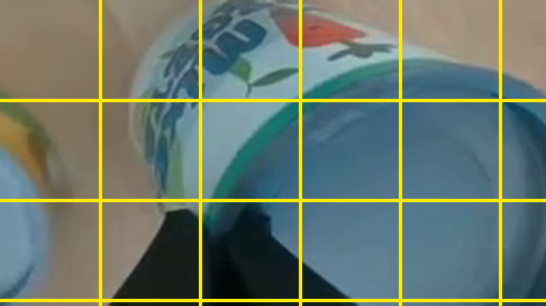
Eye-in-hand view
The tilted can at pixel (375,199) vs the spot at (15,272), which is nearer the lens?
the tilted can at pixel (375,199)
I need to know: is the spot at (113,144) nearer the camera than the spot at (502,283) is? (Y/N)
N
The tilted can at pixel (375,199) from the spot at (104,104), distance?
10.6 centimetres
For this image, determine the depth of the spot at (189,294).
7.3 centimetres
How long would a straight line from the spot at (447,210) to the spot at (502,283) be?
1.9 centimetres
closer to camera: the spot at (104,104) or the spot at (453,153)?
the spot at (453,153)
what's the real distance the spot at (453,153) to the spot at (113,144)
11.4 centimetres
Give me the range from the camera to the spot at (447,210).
12.1 centimetres
